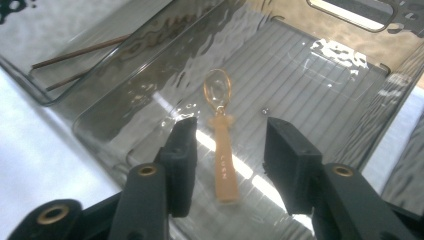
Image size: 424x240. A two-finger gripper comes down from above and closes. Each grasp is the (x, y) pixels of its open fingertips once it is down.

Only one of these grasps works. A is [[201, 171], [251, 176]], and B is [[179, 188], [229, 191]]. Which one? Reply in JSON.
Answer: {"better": "A", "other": "finger_hits_object"}

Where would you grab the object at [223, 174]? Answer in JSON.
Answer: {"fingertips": [[204, 146], [243, 145]]}

